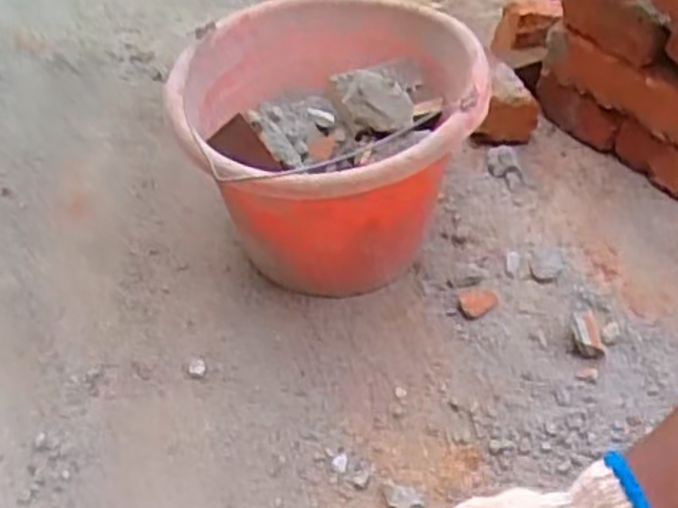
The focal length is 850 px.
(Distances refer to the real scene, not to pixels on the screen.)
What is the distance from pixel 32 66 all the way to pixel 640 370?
2.160ft

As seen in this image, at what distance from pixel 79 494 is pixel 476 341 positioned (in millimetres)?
294

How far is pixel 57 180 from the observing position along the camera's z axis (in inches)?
29.88

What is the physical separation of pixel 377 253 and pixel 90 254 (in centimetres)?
24.4

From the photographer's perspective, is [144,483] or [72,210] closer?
[144,483]

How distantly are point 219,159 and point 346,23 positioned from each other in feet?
0.70

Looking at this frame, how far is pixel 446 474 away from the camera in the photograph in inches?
21.71

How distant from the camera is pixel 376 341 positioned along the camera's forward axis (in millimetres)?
631

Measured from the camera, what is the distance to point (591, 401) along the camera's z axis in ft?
1.93

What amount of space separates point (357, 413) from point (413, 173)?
0.17 m

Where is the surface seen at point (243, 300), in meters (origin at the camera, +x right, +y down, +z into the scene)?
(-0.074, 0.036, 0.664)

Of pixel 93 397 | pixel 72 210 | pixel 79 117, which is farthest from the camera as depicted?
pixel 79 117

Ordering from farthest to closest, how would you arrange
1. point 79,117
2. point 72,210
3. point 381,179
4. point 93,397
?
point 79,117, point 72,210, point 93,397, point 381,179

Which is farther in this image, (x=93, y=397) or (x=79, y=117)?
(x=79, y=117)

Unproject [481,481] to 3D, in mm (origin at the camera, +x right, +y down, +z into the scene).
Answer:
(92, 147, 547)

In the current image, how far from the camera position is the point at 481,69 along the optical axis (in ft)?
1.93

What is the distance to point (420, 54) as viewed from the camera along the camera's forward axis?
71.0cm

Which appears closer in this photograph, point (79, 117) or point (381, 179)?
point (381, 179)

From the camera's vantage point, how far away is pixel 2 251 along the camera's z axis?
70.1cm

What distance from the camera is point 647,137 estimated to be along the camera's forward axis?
730 millimetres

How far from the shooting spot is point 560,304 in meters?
0.65

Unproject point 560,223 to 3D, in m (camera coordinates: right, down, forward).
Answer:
(0.188, -0.026, 0.715)

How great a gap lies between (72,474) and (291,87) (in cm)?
36.4
